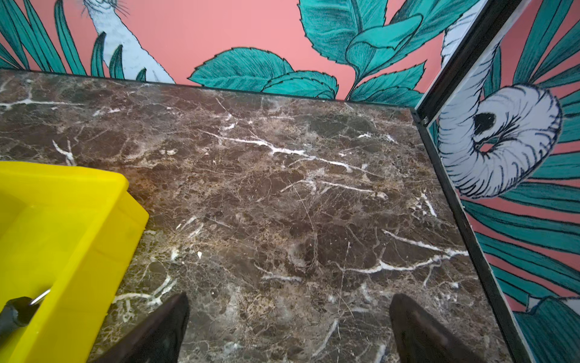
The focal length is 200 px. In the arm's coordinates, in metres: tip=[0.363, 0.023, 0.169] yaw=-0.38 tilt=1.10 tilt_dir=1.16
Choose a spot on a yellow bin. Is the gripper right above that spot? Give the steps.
Yellow bin: pixel (73, 221)
Going straight down, the gripper lands at: (277, 326)
Gap right in the image ≈ -0.252 m
Gap up in the image ≈ 0.093 m
Image right, in the arm's axes = (cos(yaw), sin(yaw)) = (cos(-0.38), sin(-0.38)) = (0.929, -0.371)
Image up, in the arm's axes = (-sin(yaw), cos(yaw)) = (0.371, 0.929)
Move = gap right × image right + gap up × image up = -0.252 × (0.929, -0.371) + 0.093 × (0.371, 0.929) = (-0.200, 0.180) m
Target = tip + move = (0.363, 0.023) + (-0.200, 0.180) = (0.163, 0.203) m
Distance to move = √((-0.200)² + 0.180²) = 0.269 m
Lined up (within 0.02 m)? 0.269 ≥ 0.02, so no
